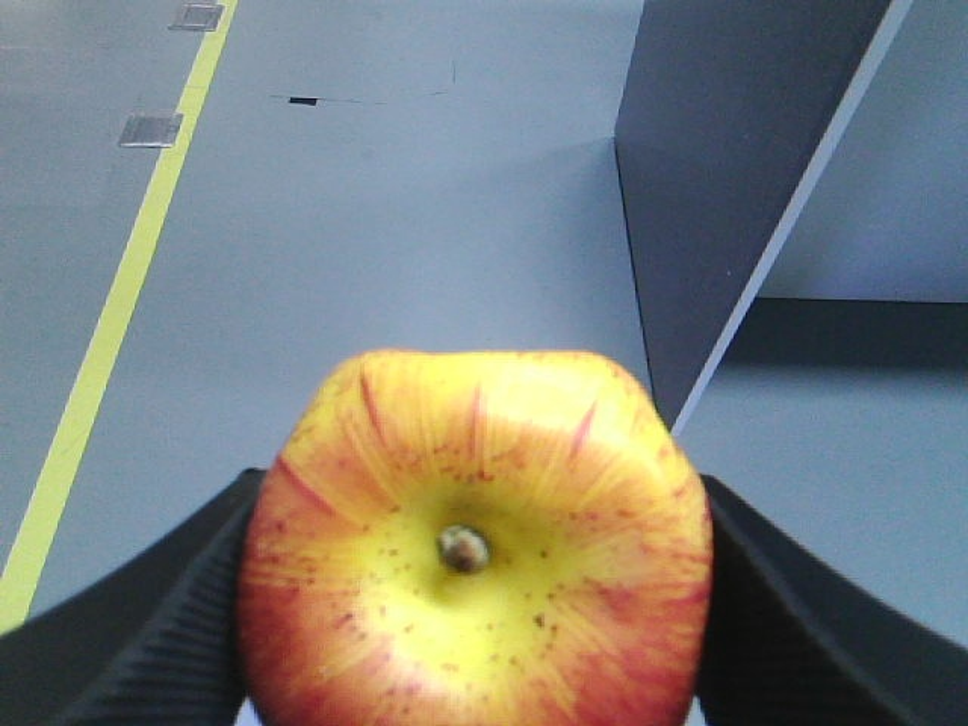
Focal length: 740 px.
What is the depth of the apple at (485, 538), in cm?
10.1
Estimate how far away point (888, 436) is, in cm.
128.8
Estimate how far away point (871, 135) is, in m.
1.134
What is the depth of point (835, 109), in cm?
72.9
